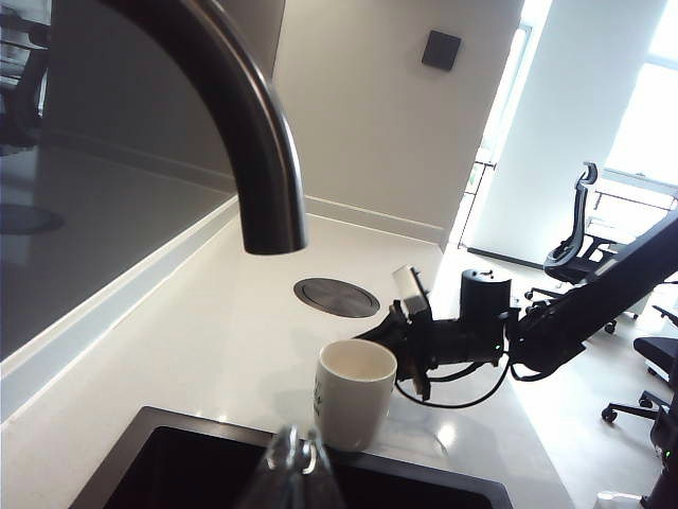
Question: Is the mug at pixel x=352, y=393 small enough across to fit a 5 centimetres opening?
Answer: no

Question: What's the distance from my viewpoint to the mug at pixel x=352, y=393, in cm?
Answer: ~49.1 centimetres

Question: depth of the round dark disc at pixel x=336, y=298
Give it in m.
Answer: ~0.903 metres

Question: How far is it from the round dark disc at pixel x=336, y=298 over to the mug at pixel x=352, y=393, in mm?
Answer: ~417 millimetres

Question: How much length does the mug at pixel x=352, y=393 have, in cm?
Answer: ~12.0 centimetres

